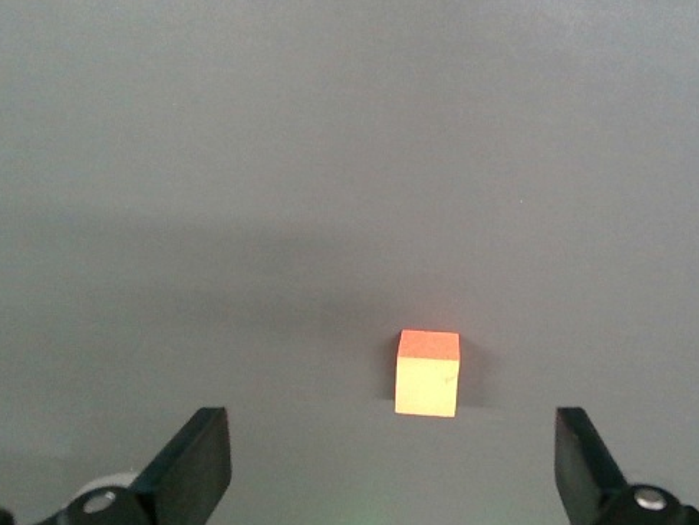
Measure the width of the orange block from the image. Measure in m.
approximately 0.057m

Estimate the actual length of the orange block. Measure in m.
approximately 0.084m

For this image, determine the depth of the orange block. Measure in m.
approximately 0.548m

